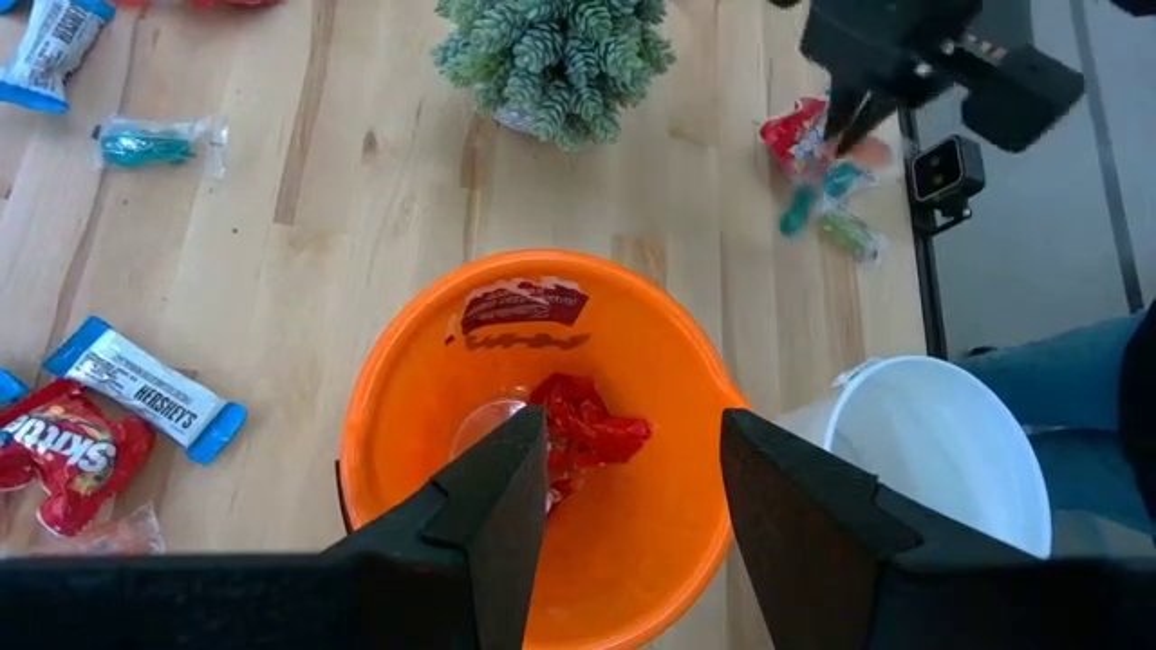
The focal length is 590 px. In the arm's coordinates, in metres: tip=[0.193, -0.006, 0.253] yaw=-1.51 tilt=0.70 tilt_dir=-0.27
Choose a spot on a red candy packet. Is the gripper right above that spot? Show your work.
Red candy packet: at (69, 448)
Where the gripper would land: (488, 490)
Offset right in the image ≈ -0.203 m
Offset up in the image ≈ 0.016 m
Image right, in the arm's axes = (cos(yaw), sin(yaw)) = (cos(-1.51), sin(-1.51)) = (0.061, -0.998)
Image up, in the arm's axes = (-sin(yaw), cos(yaw)) = (0.998, 0.061)
Move = offset right · image right + offset up · image up = -0.203 · (0.061, -0.998) + 0.016 · (0.998, 0.061) = (0.004, 0.204) m
Target = tip + move = (0.193, -0.006) + (0.004, 0.204) = (0.197, 0.198) m
Distance to move = √(0.004² + 0.204²) = 0.204 m
Lined up (within 0.02 m)? 0.204 ≥ 0.02, so no
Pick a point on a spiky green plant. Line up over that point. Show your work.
Spiky green plant: at (560, 60)
Where the gripper would land: (488, 490)
Offset right in the image ≈ 0.019 m
Offset up in the image ≈ 0.227 m
Image right, in the arm's axes = (cos(yaw), sin(yaw)) = (cos(-1.51), sin(-1.51)) = (0.061, -0.998)
Image up, in the arm's axes = (-sin(yaw), cos(yaw)) = (0.998, 0.061)
Move = offset right · image right + offset up · image up = 0.019 · (0.061, -0.998) + 0.227 · (0.998, 0.061) = (0.228, -0.005) m
Target = tip + move = (0.193, -0.006) + (0.228, -0.005) = (0.421, -0.011) m
Distance to move = √(0.228² + (-0.005)²) = 0.228 m
Already lined up (within 0.02 m)? 0.228 ≥ 0.02, so no
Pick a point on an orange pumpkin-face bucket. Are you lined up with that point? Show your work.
Orange pumpkin-face bucket: at (531, 315)
Where the gripper would land: (488, 490)
Offset right in the image ≈ 0.009 m
Offset up in the image ≈ 0.082 m
Image right, in the arm's axes = (cos(yaw), sin(yaw)) = (cos(-1.51), sin(-1.51)) = (0.061, -0.998)
Image up, in the arm's axes = (-sin(yaw), cos(yaw)) = (0.998, 0.061)
Move = offset right · image right + offset up · image up = 0.009 · (0.061, -0.998) + 0.082 · (0.998, 0.061) = (0.082, -0.004) m
Target = tip + move = (0.193, -0.006) + (0.082, -0.004) = (0.275, -0.010) m
Distance to move = √(0.082² + (-0.004)²) = 0.082 m
Lined up (within 0.02 m)? 0.082 ≥ 0.02, so no
